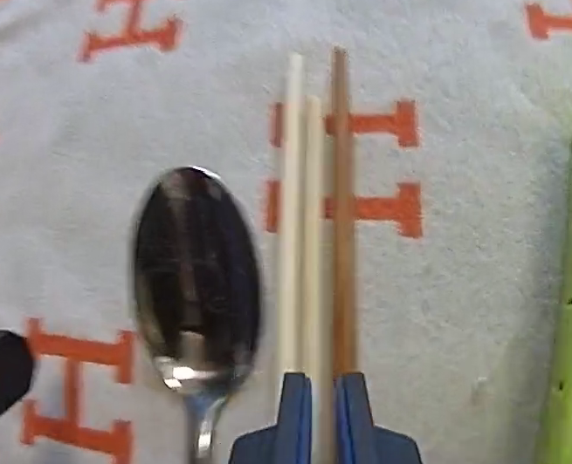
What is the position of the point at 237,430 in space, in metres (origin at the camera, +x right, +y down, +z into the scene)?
(-0.014, 0.056, 0.143)

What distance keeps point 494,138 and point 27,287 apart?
165 millimetres

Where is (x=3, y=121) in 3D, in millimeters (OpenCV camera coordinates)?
(-124, -49, 208)

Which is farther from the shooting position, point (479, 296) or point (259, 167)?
point (259, 167)

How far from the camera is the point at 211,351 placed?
139mm

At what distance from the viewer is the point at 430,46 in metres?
0.17

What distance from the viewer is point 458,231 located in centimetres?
14.5

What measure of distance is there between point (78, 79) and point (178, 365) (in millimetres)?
129

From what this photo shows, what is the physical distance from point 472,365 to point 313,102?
94mm

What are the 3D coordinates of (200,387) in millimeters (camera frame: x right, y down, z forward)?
(-24, 43, 142)

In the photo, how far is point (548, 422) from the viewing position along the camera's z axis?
11.2 cm

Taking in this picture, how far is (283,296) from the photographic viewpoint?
5.89 inches

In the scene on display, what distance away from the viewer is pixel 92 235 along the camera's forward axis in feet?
0.58

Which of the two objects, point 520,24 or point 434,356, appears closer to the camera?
point 434,356

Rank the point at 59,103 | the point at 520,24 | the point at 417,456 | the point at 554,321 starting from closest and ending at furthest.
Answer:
the point at 417,456 → the point at 554,321 → the point at 520,24 → the point at 59,103

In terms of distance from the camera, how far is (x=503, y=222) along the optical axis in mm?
142

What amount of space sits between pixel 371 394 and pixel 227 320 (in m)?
0.04

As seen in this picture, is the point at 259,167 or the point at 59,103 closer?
the point at 259,167

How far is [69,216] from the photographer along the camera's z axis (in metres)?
0.18

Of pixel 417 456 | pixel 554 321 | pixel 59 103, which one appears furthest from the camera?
pixel 59 103

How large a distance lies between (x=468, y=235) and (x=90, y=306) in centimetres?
12.1

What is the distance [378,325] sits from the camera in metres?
0.14

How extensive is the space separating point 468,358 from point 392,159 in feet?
0.20
